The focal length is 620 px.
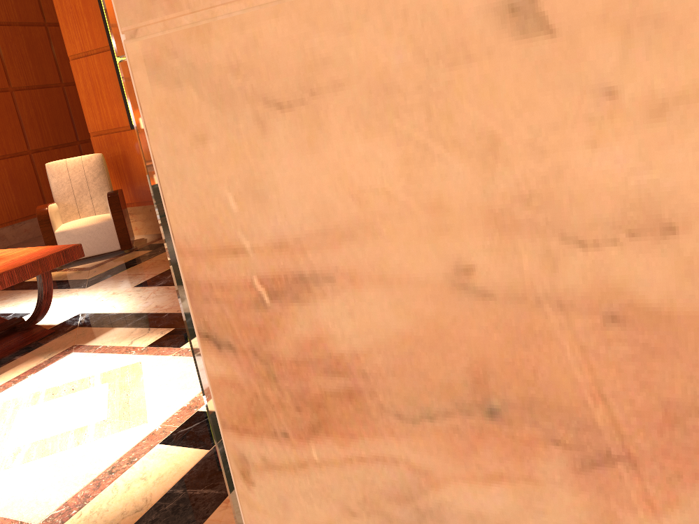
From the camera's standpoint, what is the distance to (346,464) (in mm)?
294

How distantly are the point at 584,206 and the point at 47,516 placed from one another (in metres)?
2.27

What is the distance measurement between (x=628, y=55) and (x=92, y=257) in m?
6.40

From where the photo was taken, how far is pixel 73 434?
2556 mm

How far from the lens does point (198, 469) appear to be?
2.14 metres

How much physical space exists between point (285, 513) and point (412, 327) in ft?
0.44

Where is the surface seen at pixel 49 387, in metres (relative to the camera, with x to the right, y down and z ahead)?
(-1.48, 0.62, 3.08)

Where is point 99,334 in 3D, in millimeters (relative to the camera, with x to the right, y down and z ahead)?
(-1501, 432, 3738)

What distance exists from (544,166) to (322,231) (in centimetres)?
9

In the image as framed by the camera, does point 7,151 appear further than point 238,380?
Yes

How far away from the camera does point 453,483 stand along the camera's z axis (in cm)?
27

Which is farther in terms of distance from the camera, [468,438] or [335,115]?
[468,438]

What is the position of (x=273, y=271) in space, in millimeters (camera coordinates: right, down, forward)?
(-34, 4, 276)

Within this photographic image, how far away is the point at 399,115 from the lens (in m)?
0.23

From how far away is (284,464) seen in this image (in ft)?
1.02

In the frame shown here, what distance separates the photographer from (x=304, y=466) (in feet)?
1.01

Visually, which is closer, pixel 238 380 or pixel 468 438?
pixel 468 438

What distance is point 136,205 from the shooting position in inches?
262

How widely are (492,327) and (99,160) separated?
21.3 ft

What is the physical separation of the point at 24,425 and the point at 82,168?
12.8 ft

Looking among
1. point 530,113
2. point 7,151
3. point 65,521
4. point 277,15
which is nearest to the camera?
point 530,113

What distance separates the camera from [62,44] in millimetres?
8443

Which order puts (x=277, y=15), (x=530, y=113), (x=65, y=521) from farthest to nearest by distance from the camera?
(x=65, y=521) → (x=277, y=15) → (x=530, y=113)
